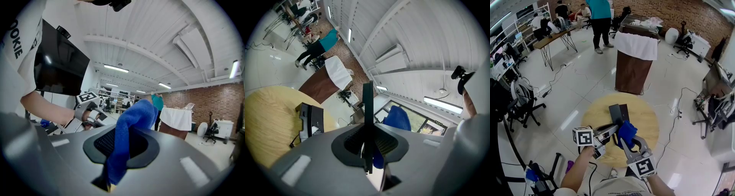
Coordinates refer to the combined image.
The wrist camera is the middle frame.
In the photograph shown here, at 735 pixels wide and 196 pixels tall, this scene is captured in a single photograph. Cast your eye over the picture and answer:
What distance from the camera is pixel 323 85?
0.662 meters

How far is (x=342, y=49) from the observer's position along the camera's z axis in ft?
11.222

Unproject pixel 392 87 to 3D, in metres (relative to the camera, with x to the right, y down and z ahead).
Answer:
(1.532, -0.519, 3.485)

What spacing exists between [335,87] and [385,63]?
2157 mm

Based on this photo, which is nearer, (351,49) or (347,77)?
(347,77)

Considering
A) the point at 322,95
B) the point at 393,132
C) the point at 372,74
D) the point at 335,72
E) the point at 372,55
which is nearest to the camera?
the point at 393,132

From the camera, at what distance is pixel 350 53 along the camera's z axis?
3.700m

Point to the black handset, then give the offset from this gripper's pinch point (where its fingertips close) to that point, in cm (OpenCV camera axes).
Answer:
(367, 115), offset (-0.9, -1.7, -0.2)

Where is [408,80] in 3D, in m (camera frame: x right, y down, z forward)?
(1.661, -0.660, 2.087)

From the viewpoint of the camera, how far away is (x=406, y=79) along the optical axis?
7.018ft

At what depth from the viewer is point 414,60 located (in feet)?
4.416

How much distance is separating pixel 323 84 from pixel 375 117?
3.471 meters

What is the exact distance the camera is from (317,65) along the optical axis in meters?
2.160

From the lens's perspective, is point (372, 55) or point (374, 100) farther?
point (374, 100)

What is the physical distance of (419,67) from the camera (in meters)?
1.356

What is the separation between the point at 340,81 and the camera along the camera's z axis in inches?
28.66

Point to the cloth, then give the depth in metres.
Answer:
(398, 118), 0.107 metres

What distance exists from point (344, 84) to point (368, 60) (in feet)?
12.062

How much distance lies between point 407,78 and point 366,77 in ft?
10.177
